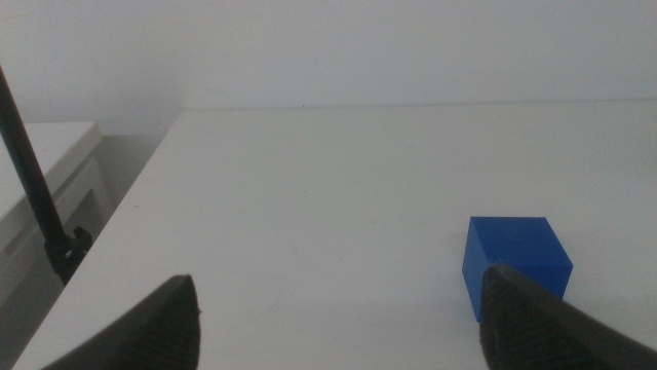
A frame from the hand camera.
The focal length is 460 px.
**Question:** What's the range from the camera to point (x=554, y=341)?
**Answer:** 85 mm

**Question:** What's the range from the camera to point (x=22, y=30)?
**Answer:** 582 mm

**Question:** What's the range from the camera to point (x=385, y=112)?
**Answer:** 614 mm

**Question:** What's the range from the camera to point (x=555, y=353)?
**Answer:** 84 mm

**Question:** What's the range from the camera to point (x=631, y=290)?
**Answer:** 333 mm

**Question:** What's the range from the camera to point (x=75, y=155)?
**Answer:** 569 mm

